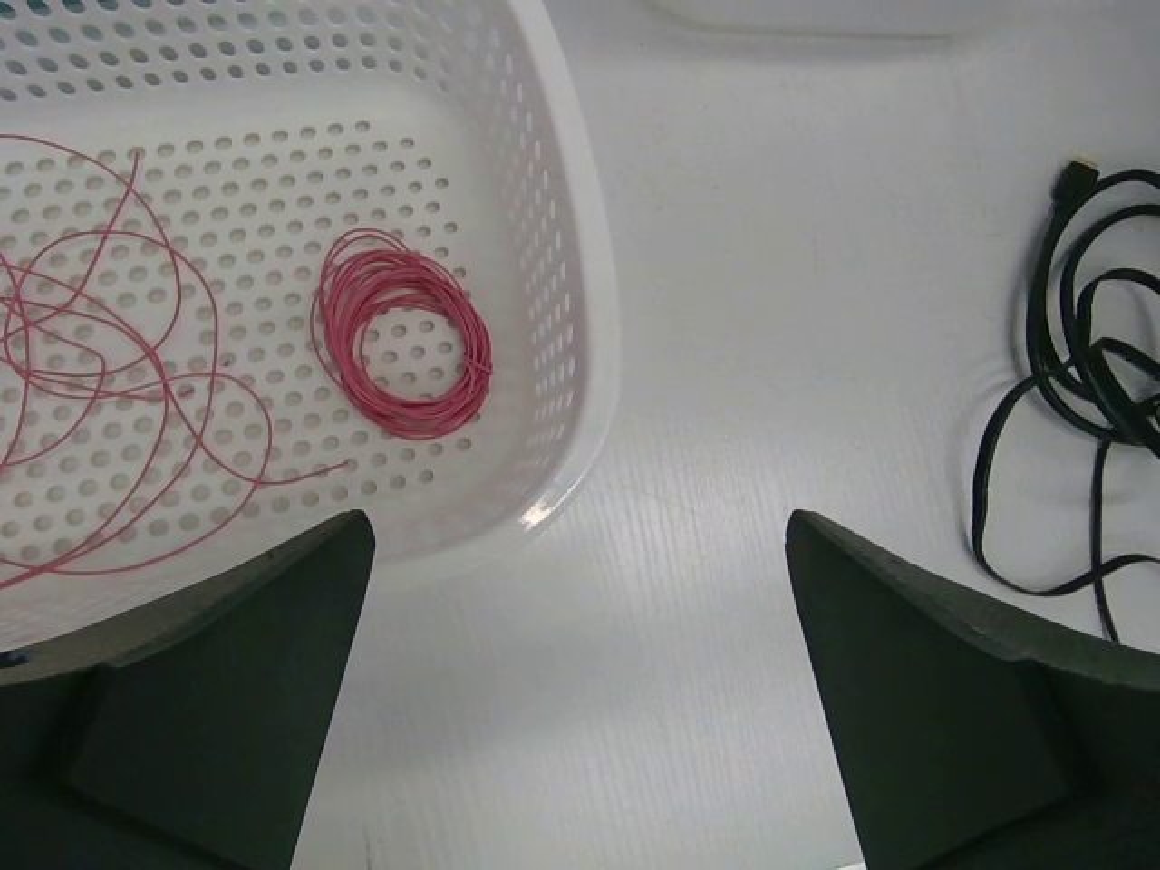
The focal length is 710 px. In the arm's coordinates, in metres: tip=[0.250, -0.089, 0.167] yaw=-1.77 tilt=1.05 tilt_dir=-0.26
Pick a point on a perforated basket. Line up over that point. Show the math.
Perforated basket: at (287, 125)
Spot straight below the gripper: (542, 544)
Offset right in the picture ≈ -0.115 m
Offset up in the picture ≈ 0.182 m
Picture right, in the arm's axes = (cos(yaw), sin(yaw)) = (cos(-1.77), sin(-1.77)) = (-0.198, -0.980)
Picture up, in the arm's axes = (-sin(yaw), cos(yaw)) = (0.980, -0.198)
Move = offset right × picture right + offset up × picture up = -0.115 × (-0.198, -0.980) + 0.182 × (0.980, -0.198) = (0.201, 0.077) m
Goal = tip + move = (0.250, -0.089) + (0.201, 0.077) = (0.451, -0.012) m
Length of the move = √(0.201² + 0.077²) = 0.215 m
Lined up before moving (within 0.02 m)? 0.215 ≥ 0.02, so no
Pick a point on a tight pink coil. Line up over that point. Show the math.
Tight pink coil: at (372, 276)
Spot straight below the gripper: (542, 544)
Offset right in the picture ≈ -0.073 m
Offset up in the picture ≈ 0.111 m
Picture right, in the arm's axes = (cos(yaw), sin(yaw)) = (cos(-1.77), sin(-1.77)) = (-0.198, -0.980)
Picture up, in the arm's axes = (-sin(yaw), cos(yaw)) = (0.980, -0.198)
Move = offset right × picture right + offset up × picture up = -0.073 × (-0.198, -0.980) + 0.111 × (0.980, -0.198) = (0.123, 0.050) m
Goal = tip + move = (0.250, -0.089) + (0.123, 0.050) = (0.373, -0.039) m
Length of the move = √(0.123² + 0.050²) = 0.133 m
Lined up before moving (within 0.02 m)? 0.133 ≥ 0.02, so no
